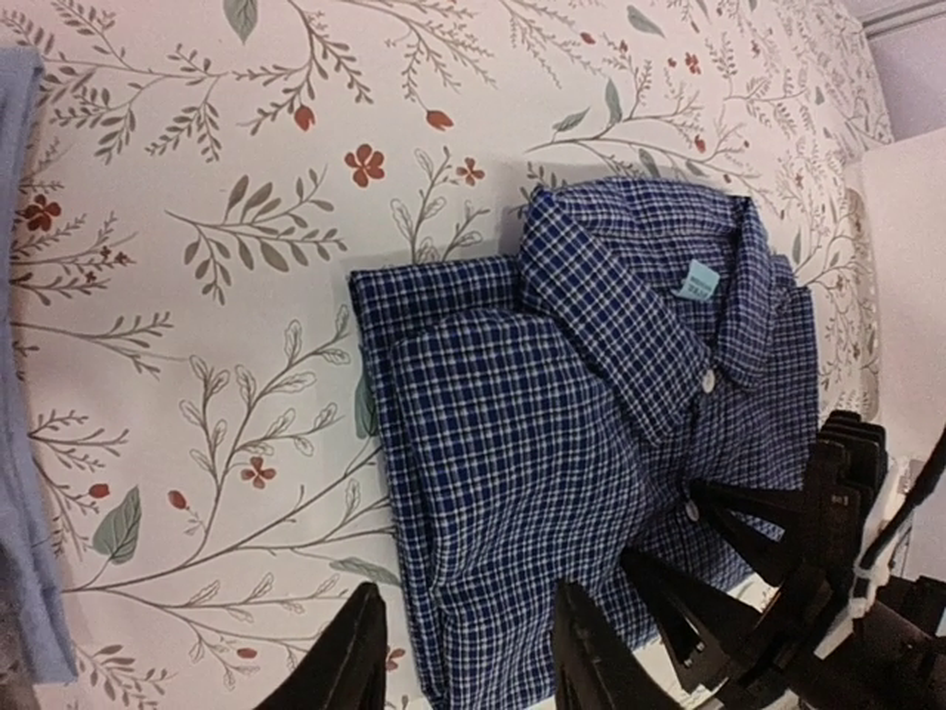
Query: hey, quick one: which side does the collar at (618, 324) need to scoot toward to be centred horizontally in the picture? Return JSON.
Result: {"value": "left"}
Query: Say left or right: where is the shirt at (556, 392) relative to the gripper in the picture? Return JSON.
Result: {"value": "right"}
Query: in the frame, does the light blue label sit left or right of the shirt at (556, 392)? Return JSON.
Result: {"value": "right"}
Query: Should the light blue label go down or up in the frame in order to reach the shirt at (556, 392)? Return JSON.
Result: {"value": "down"}
Query: Should the gripper be moved down or up in the picture so that it moves away from the collar? Return JSON.
Result: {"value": "down"}
